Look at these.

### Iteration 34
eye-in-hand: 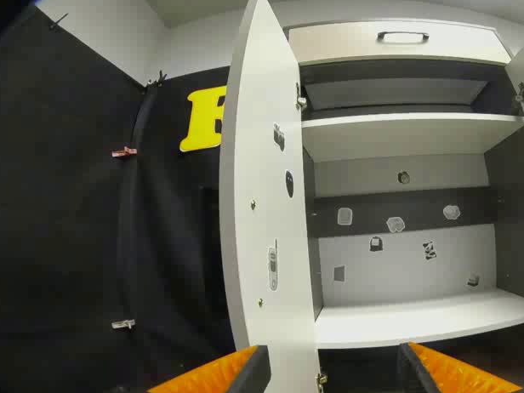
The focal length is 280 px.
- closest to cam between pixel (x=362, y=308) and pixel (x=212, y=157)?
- Pixel (x=362, y=308)
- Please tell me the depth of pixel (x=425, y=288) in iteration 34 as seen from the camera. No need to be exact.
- Approximately 23 in

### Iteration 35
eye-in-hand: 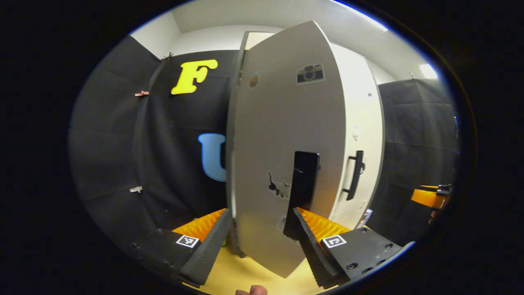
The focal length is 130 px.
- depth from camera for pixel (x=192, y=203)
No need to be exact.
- Approximately 29 in
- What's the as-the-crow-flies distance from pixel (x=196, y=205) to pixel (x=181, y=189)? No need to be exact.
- Approximately 6 in
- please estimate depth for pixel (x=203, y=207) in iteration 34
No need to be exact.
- Approximately 39 in
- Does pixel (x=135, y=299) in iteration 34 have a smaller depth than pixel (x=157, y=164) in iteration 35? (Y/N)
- N
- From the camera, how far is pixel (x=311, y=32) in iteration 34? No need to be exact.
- Approximately 22 in
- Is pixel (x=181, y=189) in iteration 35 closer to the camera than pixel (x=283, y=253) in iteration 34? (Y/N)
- N
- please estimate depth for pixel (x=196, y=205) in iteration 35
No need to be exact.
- Approximately 29 in
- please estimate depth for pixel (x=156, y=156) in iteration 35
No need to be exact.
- Approximately 26 in
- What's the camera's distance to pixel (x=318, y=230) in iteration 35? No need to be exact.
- Approximately 4 in
